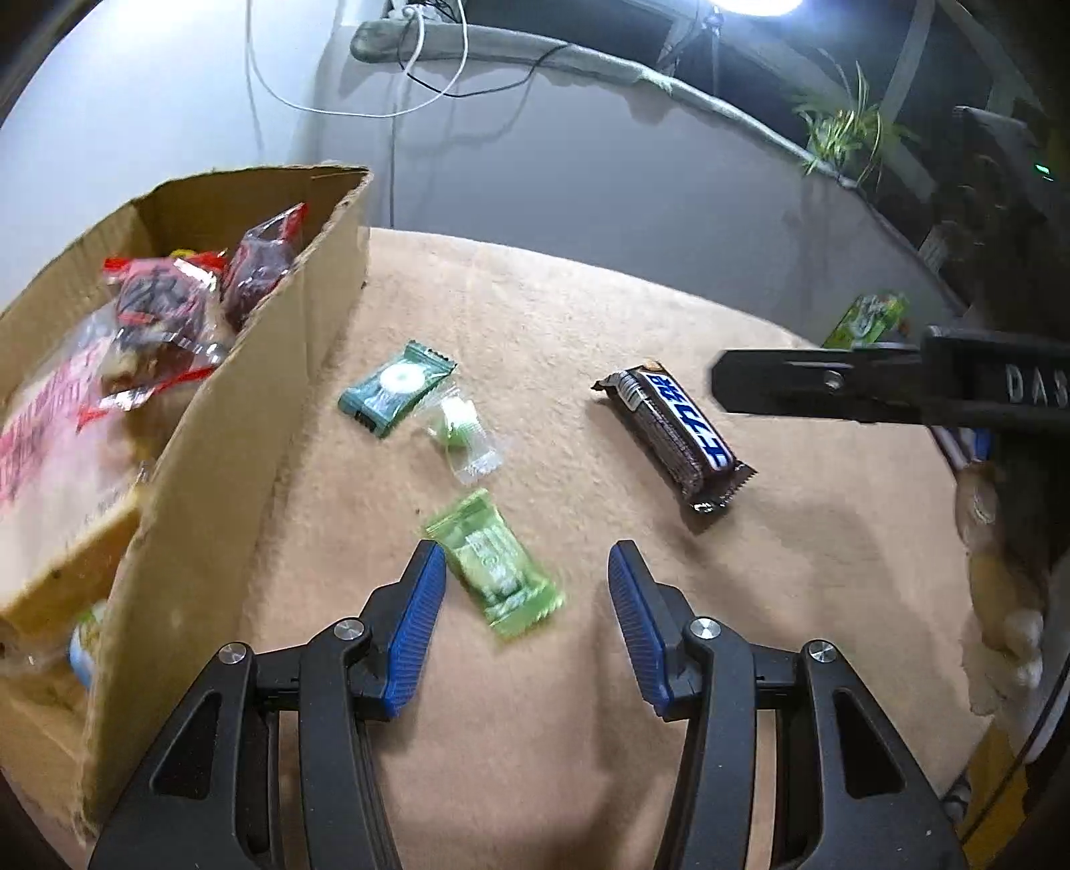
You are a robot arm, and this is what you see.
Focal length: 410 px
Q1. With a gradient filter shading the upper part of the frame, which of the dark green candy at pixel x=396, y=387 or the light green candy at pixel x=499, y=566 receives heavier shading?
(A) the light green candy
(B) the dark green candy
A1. B

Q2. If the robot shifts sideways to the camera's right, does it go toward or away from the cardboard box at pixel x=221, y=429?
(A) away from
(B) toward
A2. A

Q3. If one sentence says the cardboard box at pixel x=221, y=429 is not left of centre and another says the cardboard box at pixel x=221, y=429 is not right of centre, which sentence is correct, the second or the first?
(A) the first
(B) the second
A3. B

